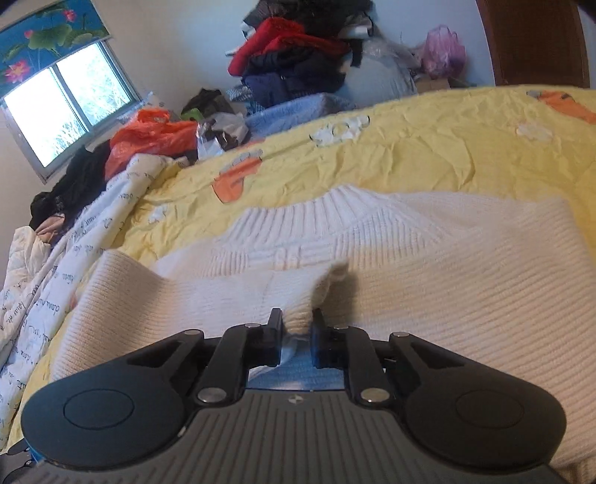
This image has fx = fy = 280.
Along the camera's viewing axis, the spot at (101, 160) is 0.797 meters out.
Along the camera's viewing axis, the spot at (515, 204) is 0.173 meters out.
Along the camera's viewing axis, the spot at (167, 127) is 0.782 meters out.
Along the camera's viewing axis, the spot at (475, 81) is 1.366 meters out.
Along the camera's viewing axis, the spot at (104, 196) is 0.529 meters out.
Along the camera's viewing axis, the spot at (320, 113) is 0.569 meters out.
